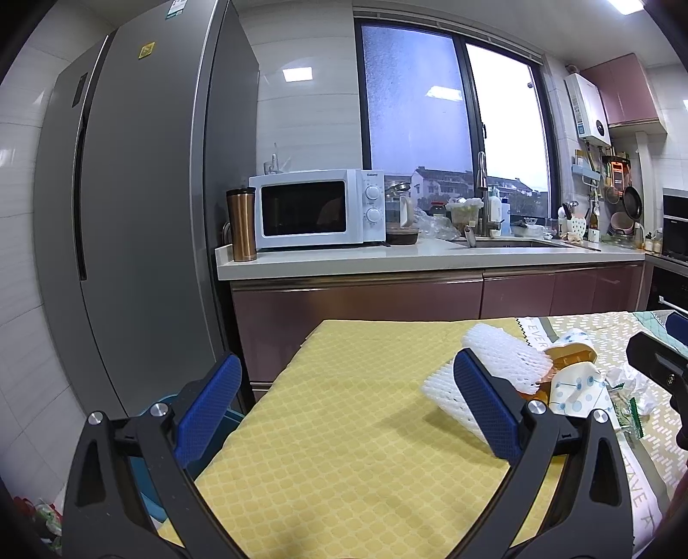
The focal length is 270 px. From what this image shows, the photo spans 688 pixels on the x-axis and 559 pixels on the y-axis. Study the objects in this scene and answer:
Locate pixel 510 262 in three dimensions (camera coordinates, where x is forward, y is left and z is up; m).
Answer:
(0.716, -0.511, 0.049)

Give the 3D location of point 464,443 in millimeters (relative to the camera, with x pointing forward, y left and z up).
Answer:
(195, -110, -154)

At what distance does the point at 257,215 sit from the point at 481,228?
1057mm

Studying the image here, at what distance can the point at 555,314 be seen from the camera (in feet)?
2.56

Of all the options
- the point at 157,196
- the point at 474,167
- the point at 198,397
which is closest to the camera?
the point at 198,397

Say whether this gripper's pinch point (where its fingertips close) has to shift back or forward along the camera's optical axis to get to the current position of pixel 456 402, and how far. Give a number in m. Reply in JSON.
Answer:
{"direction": "forward", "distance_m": 0.077}

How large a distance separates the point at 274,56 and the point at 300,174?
85.8cm

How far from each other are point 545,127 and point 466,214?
1.26 metres

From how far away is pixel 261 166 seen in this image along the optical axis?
1.12m

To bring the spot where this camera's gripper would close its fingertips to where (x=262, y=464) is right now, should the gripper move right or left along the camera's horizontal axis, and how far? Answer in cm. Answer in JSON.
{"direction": "left", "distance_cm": 7.4}

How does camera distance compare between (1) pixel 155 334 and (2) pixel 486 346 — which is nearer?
(2) pixel 486 346

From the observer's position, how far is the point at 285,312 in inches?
27.76

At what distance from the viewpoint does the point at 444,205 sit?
1.24 meters

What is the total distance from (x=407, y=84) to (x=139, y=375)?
72.42 inches

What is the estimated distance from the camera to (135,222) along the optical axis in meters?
0.52

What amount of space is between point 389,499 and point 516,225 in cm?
151.6

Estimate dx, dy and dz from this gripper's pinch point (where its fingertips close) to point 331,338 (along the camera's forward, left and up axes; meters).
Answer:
(0.294, 0.025, -0.063)

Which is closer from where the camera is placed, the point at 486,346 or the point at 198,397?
the point at 198,397

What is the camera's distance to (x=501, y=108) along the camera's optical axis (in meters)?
1.28

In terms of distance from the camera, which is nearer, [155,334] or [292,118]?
[155,334]

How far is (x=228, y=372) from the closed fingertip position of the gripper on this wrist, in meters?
0.06

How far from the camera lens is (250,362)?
73.8 centimetres

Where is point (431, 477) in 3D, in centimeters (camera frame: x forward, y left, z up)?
(16.3, -6.9, -16.3)

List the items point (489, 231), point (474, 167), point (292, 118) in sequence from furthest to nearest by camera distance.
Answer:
point (474, 167) → point (489, 231) → point (292, 118)

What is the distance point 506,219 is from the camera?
1.24 m

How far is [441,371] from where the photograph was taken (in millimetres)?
243

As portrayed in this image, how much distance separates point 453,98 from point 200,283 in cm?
161.0
